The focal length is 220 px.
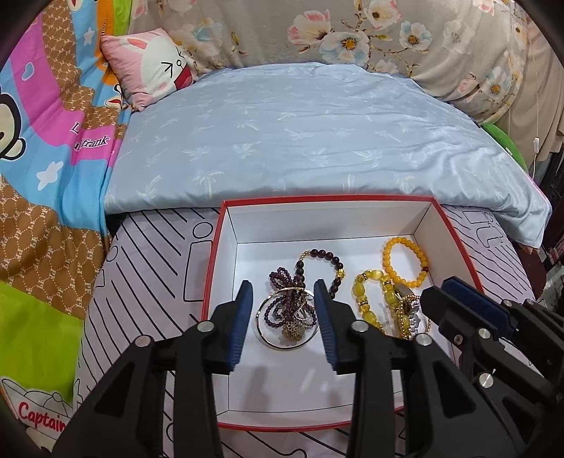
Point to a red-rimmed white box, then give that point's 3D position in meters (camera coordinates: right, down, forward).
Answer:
(435, 235), at (0.172, 0.007, 0.200)

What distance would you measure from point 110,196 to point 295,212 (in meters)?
0.28

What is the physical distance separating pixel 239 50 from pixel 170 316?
97.7cm

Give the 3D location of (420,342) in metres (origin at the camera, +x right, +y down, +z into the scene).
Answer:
(0.052, 0.042, 0.060)

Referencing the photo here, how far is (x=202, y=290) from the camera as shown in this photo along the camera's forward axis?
8.10 inches

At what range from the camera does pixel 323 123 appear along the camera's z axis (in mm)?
372

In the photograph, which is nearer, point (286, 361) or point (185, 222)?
point (286, 361)

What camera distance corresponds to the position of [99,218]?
24.6 cm

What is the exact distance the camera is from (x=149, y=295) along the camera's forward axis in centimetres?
19.7

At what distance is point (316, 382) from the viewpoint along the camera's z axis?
147 millimetres

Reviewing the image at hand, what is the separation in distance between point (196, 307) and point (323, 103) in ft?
1.66

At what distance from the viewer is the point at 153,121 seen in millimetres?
425

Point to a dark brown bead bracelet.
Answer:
(323, 255)

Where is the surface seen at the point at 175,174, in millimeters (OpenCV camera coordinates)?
(-152, -77, 273)

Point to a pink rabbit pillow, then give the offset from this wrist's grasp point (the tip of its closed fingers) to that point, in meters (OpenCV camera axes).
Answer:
(151, 67), offset (-0.439, -0.578, 0.342)

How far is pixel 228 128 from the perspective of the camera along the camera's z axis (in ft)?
1.18

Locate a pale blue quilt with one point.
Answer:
[299,134]

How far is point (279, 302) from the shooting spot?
0.19 meters

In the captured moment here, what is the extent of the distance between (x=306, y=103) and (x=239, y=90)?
0.765 feet

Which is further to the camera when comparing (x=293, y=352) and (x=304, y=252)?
(x=304, y=252)

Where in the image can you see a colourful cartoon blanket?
(53, 141)

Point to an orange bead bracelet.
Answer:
(405, 261)
